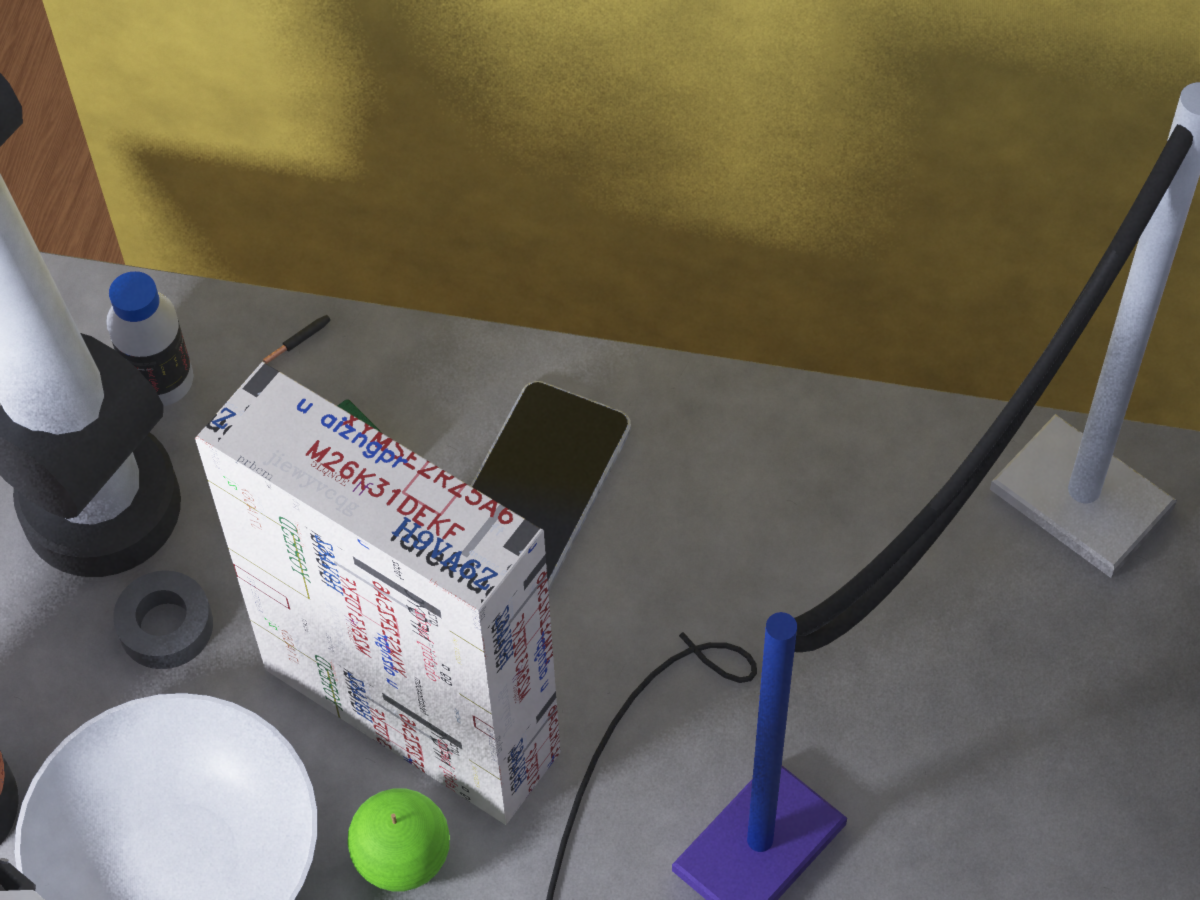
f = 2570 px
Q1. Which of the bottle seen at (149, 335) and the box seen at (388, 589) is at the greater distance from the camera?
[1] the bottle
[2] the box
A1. [1] the bottle

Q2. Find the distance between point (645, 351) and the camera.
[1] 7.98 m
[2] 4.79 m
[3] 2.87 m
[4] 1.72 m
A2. [4] 1.72 m

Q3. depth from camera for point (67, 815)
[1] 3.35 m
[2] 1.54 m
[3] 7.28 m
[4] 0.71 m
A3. [2] 1.54 m

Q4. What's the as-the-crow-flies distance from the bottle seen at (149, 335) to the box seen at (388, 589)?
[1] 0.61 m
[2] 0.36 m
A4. [2] 0.36 m

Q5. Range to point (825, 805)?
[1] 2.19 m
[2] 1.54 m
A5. [2] 1.54 m

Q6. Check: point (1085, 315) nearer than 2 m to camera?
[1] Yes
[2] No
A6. [1] Yes

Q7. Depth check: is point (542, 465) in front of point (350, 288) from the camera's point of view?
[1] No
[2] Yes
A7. [2] Yes

